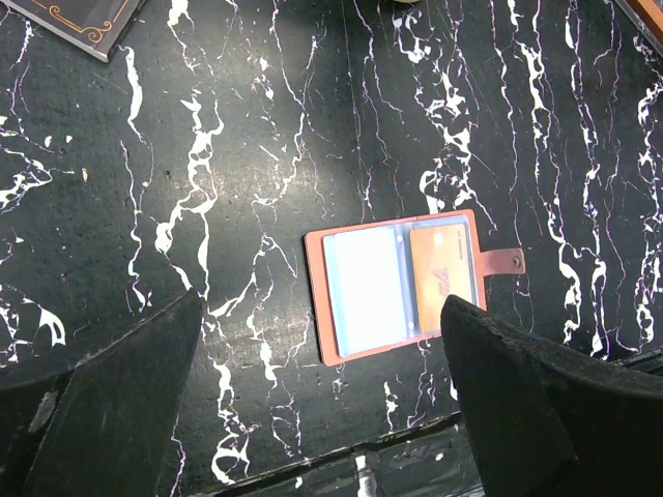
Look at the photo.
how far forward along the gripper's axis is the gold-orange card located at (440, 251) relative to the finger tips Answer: approximately 14.0cm
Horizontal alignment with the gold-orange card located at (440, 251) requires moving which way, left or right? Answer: right
